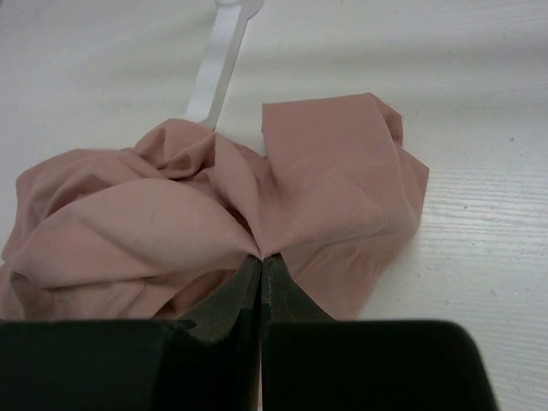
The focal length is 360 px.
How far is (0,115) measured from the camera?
561mm

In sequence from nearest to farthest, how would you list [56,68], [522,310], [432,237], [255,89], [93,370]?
[93,370] < [522,310] < [432,237] < [255,89] < [56,68]

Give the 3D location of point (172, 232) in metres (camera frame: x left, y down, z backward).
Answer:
(0.071, 0.019, -0.254)

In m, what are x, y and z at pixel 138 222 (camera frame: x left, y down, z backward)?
(0.100, 0.013, -0.267)

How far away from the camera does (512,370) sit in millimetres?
232

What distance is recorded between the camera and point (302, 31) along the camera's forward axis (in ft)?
1.26

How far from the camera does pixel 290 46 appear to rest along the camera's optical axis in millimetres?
384

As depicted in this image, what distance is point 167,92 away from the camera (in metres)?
0.43

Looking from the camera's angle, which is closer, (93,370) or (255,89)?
(93,370)

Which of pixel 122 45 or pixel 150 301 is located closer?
pixel 150 301

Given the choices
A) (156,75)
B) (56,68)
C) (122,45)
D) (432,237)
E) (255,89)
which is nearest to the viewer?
(432,237)

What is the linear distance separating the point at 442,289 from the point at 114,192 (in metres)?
0.26

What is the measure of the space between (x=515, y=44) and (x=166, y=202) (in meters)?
0.31

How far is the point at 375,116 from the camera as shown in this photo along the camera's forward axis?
260 mm

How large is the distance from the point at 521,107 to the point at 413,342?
0.32 metres

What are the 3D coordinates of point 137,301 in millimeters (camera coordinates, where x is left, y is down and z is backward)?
(104, 73, -274)

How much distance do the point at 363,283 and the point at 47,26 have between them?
63.8 cm

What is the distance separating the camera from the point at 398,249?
10.93 inches

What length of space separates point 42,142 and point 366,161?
0.46m

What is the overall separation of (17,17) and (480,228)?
787 mm

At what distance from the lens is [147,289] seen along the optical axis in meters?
0.27

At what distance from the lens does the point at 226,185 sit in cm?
24.8
